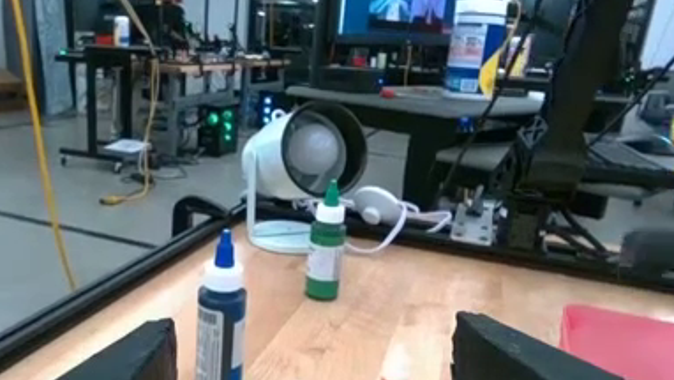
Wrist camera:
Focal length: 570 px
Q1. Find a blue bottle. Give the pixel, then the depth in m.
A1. (214, 327), 0.37 m

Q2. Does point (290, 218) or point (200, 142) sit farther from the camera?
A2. point (200, 142)

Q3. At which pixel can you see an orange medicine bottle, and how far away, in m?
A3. Not visible

